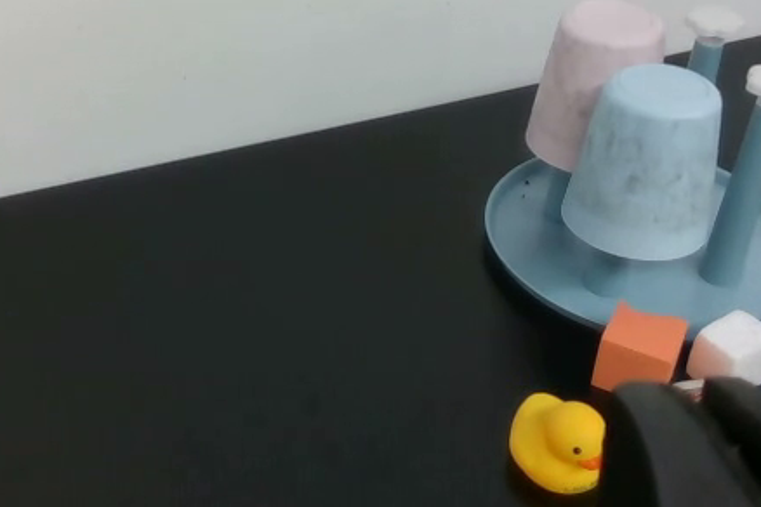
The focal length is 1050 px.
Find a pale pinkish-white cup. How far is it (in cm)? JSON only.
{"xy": [605, 37], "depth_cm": 58.0}
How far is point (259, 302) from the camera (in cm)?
59.9
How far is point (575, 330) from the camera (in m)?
0.593
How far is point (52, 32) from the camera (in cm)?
64.2
